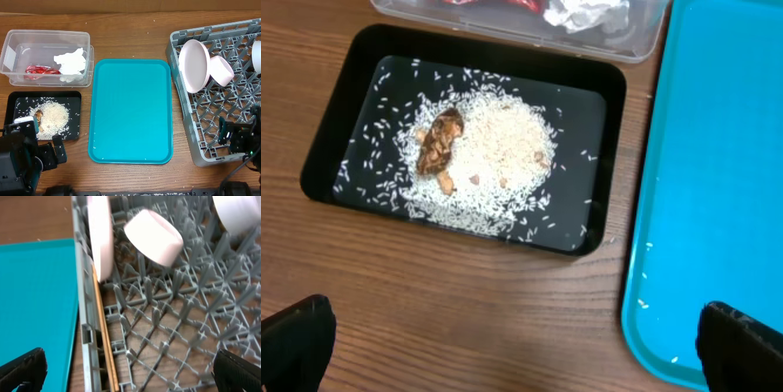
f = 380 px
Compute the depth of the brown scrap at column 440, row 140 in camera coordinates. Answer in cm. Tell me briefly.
Roughly 36.3 cm from the viewpoint.
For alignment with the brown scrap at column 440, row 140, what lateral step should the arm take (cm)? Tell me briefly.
Roughly 7.4 cm to the left for the brown scrap at column 440, row 140.
